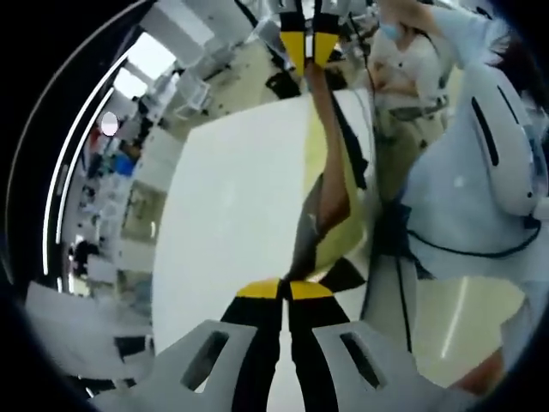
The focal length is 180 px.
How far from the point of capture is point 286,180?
2.207 ft

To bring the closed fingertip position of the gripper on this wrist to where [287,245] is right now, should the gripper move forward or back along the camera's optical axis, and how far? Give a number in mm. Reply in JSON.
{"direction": "forward", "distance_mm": 475}

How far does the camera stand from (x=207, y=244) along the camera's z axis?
2.479 feet

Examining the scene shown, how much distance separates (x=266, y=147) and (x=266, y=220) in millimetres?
323

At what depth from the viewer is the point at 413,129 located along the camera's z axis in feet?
3.69

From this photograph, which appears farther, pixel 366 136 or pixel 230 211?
pixel 230 211

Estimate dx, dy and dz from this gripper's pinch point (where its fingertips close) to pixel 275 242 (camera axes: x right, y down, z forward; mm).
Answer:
(-21, 92, 496)

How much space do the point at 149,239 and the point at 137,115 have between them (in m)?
2.71

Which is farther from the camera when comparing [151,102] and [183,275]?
[151,102]

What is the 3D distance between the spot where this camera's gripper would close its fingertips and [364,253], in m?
0.44

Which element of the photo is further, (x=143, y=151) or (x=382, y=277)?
(x=143, y=151)

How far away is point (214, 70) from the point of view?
8.738 feet

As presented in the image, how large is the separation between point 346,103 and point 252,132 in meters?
0.46

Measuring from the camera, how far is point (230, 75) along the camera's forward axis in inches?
113.92

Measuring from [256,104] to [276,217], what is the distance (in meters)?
2.04

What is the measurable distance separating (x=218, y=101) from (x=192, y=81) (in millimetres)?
852

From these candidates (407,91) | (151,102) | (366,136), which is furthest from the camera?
(151,102)

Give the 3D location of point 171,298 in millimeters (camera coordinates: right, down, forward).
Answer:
(-631, 549, 778)

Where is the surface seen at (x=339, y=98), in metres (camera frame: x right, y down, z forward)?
(0.248, -0.450, 0.678)

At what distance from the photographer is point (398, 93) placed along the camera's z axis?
738 mm

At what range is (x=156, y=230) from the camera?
2485 mm

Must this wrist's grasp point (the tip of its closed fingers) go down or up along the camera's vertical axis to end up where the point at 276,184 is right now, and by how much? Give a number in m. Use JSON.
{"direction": "up", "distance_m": 0.115}

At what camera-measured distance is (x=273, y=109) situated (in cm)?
83.2

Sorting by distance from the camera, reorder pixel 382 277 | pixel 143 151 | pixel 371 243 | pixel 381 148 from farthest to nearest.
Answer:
pixel 143 151 → pixel 381 148 → pixel 371 243 → pixel 382 277

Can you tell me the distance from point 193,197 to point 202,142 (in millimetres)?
376

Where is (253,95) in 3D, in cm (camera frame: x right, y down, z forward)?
(-41.6, -150.2, 226.0)

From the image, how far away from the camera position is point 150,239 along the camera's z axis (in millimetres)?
2333
